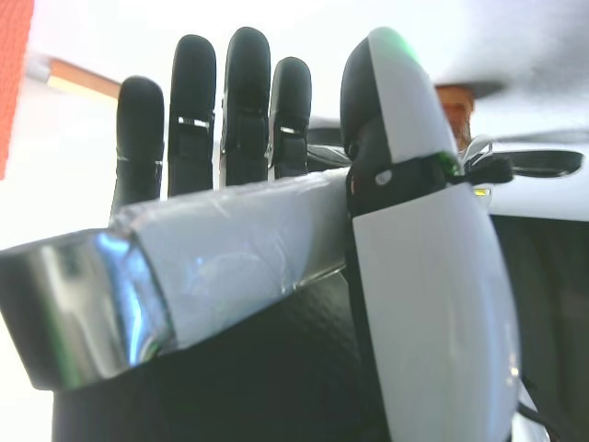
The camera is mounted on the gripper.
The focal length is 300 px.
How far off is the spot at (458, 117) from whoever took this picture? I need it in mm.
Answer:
184
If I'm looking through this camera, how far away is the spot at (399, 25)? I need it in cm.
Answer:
13.9
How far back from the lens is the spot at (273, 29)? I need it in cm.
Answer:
16.1
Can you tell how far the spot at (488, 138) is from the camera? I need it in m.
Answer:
0.238
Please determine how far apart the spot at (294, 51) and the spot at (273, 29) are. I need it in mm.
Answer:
20
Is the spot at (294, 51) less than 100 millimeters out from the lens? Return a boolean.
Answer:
False
